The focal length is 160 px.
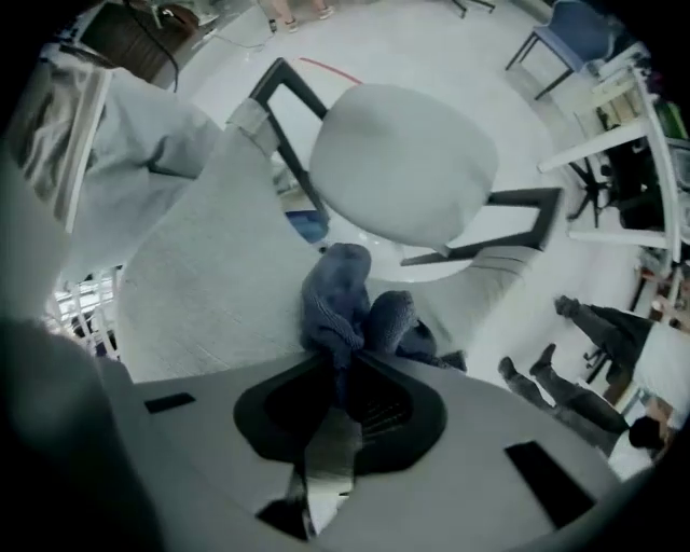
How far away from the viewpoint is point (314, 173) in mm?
366

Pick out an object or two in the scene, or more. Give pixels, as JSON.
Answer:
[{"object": "blue cloth", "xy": [336, 297]}]

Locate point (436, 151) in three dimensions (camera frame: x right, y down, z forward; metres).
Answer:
(0.192, -0.258, 0.276)

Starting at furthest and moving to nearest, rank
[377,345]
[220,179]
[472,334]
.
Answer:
[220,179]
[472,334]
[377,345]

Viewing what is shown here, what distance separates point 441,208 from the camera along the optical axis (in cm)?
30.6

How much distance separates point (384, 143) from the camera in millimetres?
293

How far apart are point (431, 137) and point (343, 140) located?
0.647ft

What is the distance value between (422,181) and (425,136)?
109 millimetres

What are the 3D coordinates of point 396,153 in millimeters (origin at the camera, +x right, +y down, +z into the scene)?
(106, -250, 293)

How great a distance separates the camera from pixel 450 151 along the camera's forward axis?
270mm

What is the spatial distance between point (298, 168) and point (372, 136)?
0.663 ft

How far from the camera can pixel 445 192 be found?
0.294 m

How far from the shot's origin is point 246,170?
202mm

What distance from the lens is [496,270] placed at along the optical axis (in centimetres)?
16.4

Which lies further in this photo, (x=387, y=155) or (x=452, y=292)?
(x=387, y=155)

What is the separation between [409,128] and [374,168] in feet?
0.410

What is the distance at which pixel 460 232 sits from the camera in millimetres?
316
